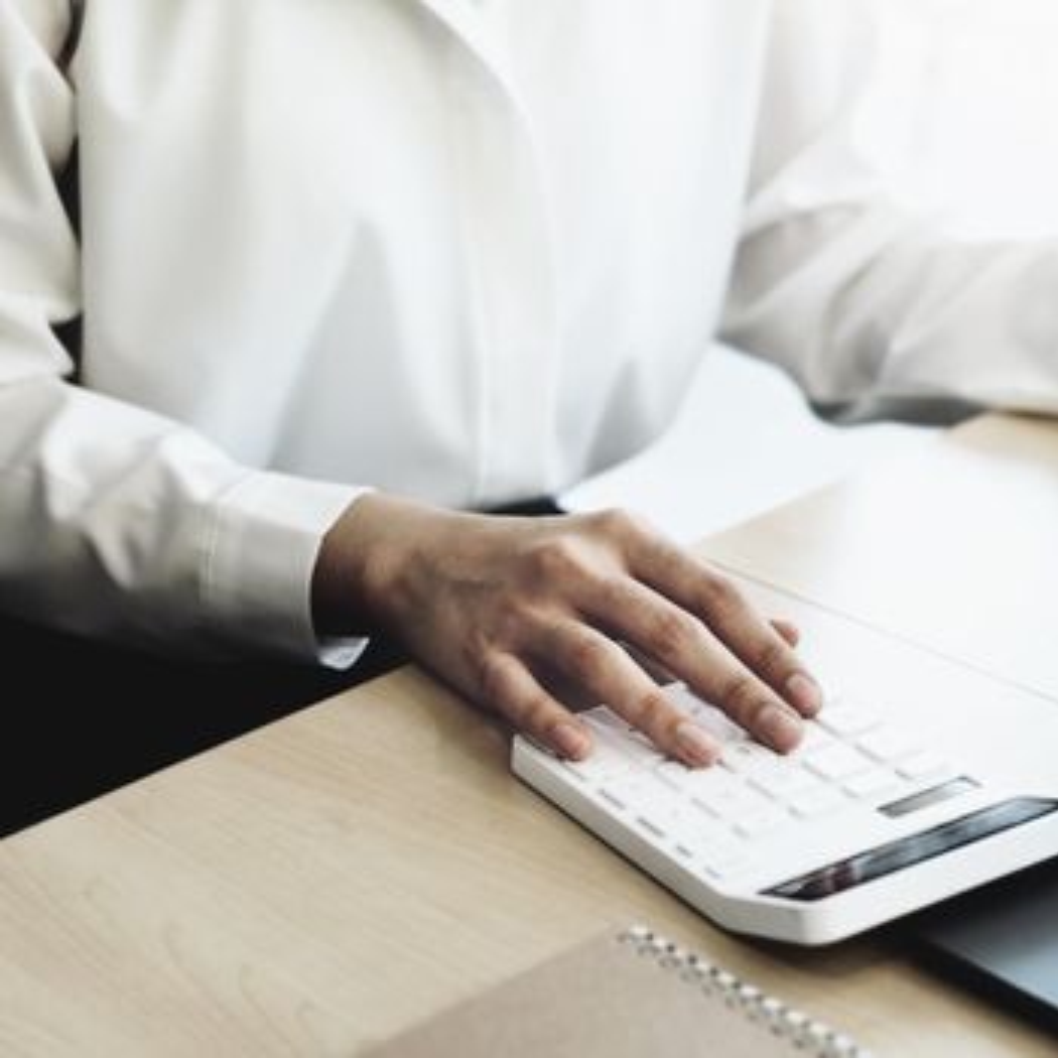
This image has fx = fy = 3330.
> Please tell me the depth of the white calculator as seen from the camera. Use metres.
1.1 m.
> Give the depth of the calculator display screen located at (914, 847) relative to the camera. Use metres.
1.1 m.
> Is the shirt cuff located at (273, 563) more than 1.9 m from where the picture was taken? Return a boolean.
False
> Please report the distance between the lens and the spot at (258, 373). Use metres.
1.5 m.
> Give me the range from the camera to the spot at (887, 267). Use metres.
1.7 m.
